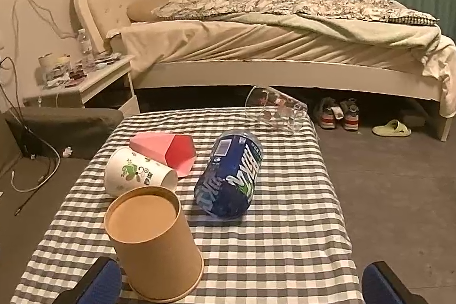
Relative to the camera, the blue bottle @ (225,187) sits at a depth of 0.318 metres.
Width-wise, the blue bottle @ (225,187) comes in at 0.059 metres.
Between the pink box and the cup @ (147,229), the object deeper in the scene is the pink box.
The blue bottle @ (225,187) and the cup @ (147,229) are 0.107 metres apart.
